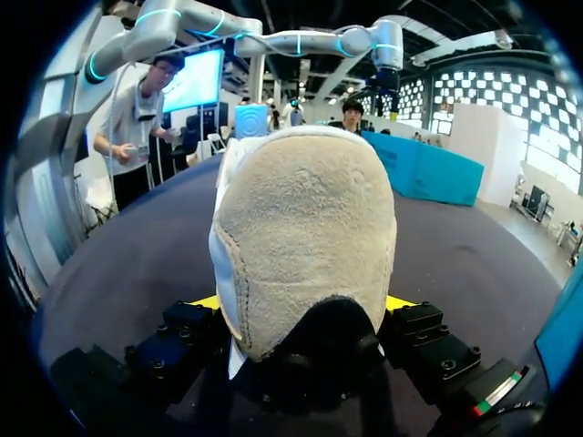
How far is the spot at (355, 84) from me, looking through this camera? Round it.
543 centimetres
Along the viewing direction, how far away is the spot at (444, 248)? Round it.
23 centimetres
How far apart, point to point, are the spot at (356, 294) and the spot at (380, 146)? Round it.
57 centimetres
